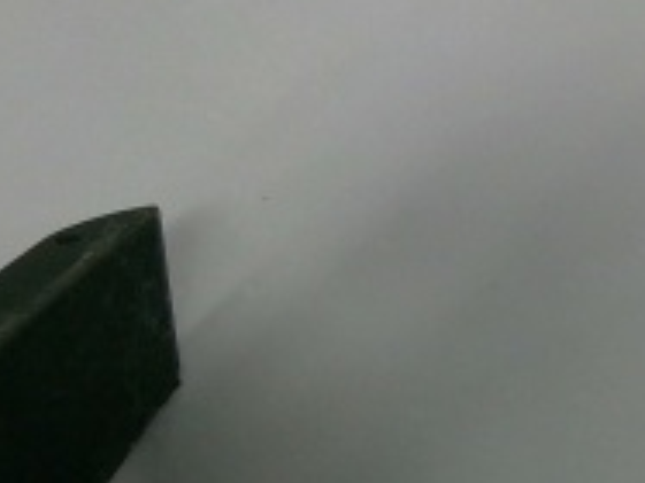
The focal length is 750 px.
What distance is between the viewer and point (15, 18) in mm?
132

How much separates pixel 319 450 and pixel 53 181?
5.6 centimetres

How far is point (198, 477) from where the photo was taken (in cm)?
9.8

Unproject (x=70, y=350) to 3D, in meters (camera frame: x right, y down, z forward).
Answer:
(-0.021, 0.009, 0.072)

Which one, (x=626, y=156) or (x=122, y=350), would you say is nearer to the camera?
(x=122, y=350)

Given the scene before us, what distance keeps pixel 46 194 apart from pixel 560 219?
0.074m

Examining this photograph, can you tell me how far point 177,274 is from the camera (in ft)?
0.359

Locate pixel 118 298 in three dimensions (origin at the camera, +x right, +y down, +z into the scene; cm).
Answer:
(-1.9, 0.5, 7.9)

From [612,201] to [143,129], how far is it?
7.1 centimetres

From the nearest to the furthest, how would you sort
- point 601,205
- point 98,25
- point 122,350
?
1. point 122,350
2. point 601,205
3. point 98,25

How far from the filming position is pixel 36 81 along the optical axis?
12.6 centimetres

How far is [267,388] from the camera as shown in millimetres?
100

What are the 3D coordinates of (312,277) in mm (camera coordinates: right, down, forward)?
(-1, 5, 105)

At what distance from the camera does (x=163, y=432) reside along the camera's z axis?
0.101 m

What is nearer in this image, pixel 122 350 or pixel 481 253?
pixel 122 350

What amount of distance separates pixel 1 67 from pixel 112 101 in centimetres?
2.0

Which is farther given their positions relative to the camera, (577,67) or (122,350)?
(577,67)

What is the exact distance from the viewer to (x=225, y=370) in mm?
102

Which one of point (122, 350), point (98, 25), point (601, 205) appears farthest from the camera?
point (98, 25)

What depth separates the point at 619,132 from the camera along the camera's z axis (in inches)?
4.12

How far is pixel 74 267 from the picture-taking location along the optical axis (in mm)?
74

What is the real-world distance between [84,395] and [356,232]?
4.4 centimetres
